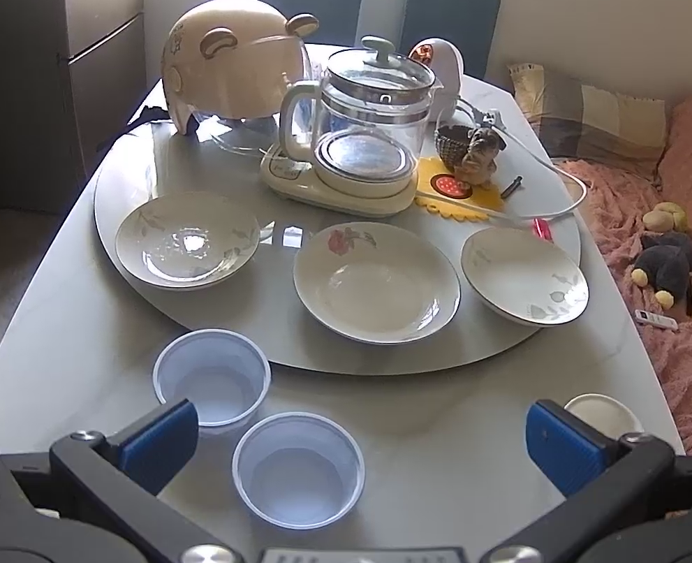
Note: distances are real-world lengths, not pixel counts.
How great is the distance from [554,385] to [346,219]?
1.184ft

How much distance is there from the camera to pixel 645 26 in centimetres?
165.7

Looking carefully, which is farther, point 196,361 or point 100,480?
point 196,361

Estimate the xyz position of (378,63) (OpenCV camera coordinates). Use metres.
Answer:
(0.041, -0.286, 0.650)

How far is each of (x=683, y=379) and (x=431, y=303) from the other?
0.888m

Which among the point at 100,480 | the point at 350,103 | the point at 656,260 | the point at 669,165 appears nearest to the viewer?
the point at 100,480

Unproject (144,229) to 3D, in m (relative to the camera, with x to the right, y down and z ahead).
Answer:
(-0.265, -0.069, 0.654)

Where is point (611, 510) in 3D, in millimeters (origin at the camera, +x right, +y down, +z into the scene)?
(40, 35, 67)

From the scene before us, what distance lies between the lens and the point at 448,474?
0.502 meters

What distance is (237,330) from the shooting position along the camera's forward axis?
1.902ft

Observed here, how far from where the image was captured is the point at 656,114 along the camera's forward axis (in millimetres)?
1773

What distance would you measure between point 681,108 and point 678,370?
1.279 metres

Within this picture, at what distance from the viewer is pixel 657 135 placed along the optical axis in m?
1.776

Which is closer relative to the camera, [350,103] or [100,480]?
[100,480]

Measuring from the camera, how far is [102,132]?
1.705 metres

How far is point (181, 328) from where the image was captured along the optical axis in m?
0.588

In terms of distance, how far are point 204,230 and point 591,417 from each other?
54.3cm

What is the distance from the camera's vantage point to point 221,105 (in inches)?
29.66

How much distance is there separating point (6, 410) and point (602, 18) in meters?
2.149

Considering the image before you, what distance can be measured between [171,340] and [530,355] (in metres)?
0.435

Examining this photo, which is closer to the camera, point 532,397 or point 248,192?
point 532,397

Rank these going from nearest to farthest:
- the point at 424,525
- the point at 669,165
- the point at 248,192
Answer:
the point at 424,525, the point at 248,192, the point at 669,165

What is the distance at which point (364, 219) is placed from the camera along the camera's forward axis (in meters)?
0.743
